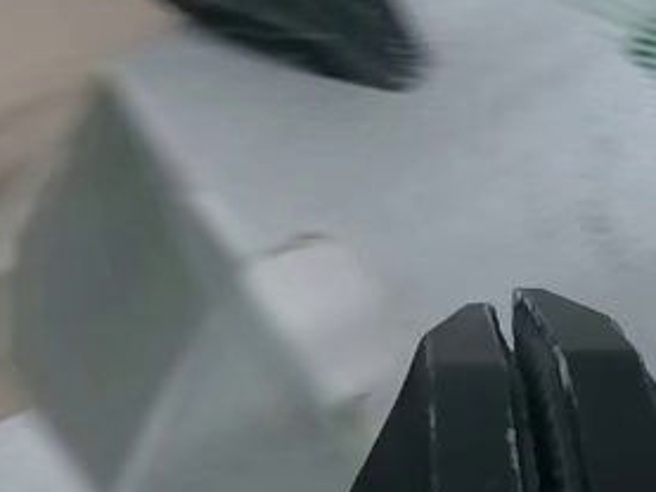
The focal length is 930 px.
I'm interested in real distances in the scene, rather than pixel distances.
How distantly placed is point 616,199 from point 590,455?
8.1 cm

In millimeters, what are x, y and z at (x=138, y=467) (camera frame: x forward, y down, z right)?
(220, 51, -43)

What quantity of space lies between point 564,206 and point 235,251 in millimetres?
52

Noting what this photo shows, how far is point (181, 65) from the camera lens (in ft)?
0.58

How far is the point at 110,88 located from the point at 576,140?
88 mm

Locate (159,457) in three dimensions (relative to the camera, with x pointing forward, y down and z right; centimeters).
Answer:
(22.3, 4.9, -3.9)

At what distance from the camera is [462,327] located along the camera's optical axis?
3.36 inches

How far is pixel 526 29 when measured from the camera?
0.539ft

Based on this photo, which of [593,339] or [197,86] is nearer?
[593,339]

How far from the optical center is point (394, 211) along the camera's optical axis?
0.487 feet

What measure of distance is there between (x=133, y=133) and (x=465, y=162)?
0.210 feet

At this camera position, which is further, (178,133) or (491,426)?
(178,133)

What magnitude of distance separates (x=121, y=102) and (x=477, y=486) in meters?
0.13

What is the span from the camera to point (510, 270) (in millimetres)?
136

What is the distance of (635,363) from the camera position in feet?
0.24

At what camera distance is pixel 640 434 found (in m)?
0.07

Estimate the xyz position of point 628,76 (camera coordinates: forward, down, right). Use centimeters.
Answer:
(15.3, -2.9, 5.1)

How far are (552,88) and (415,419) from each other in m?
0.10

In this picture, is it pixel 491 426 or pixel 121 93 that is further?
pixel 121 93

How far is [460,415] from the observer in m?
0.07

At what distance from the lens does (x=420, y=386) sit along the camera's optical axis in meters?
0.08
